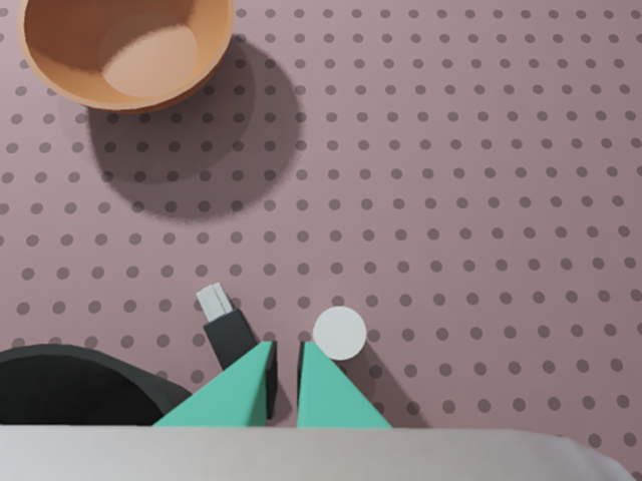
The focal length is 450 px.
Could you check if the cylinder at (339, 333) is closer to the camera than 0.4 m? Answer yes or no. yes
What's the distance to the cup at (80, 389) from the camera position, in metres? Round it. 0.18
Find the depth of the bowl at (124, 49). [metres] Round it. 0.25
